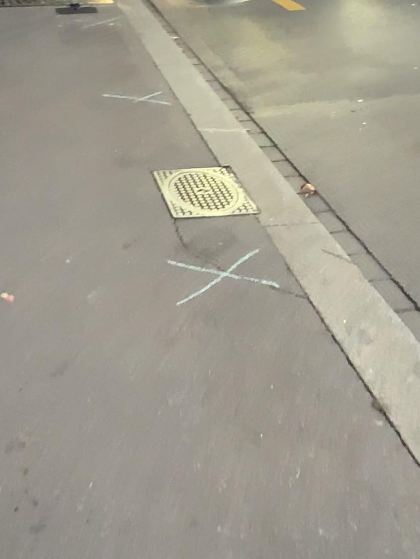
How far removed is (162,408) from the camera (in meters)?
2.12

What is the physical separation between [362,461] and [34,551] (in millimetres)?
805

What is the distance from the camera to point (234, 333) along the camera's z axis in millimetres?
2450

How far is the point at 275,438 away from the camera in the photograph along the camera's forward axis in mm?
2023

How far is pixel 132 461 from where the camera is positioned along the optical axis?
1.94 metres

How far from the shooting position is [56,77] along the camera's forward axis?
4891mm

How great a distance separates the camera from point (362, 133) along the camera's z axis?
4317mm

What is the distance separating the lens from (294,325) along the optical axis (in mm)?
2503

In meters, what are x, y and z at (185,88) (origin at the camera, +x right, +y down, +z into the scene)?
(-0.15, -1.15, 4.81)

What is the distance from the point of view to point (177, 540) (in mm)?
1719

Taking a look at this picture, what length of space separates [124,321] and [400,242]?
50.4 inches

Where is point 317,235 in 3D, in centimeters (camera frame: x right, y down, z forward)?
(42, -17, 314)

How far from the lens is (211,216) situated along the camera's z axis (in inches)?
126

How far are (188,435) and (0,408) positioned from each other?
0.51 metres

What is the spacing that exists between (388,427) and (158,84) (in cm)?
326

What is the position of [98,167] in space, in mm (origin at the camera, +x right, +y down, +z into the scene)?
(-510, -512, 3639)
